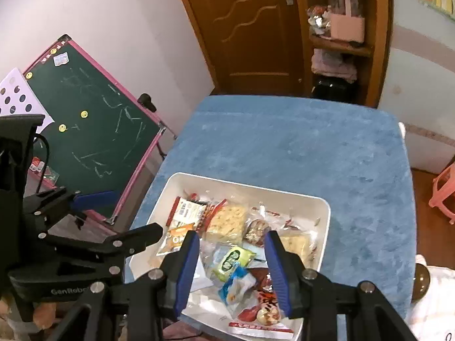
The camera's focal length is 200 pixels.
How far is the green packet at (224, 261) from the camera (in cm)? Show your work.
True size ~ 6.5 cm
Opposite edges: (213, 270), (244, 248)
Size in pixels = sqrt((244 - 213)**2 + (270 - 248)**2) = 38 px
Distance = focal length * true size / size in pixels = 200 * 6.5 / 38 = 34.2 cm
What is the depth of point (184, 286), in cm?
8.6
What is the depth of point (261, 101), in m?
0.592
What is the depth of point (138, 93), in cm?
103.1
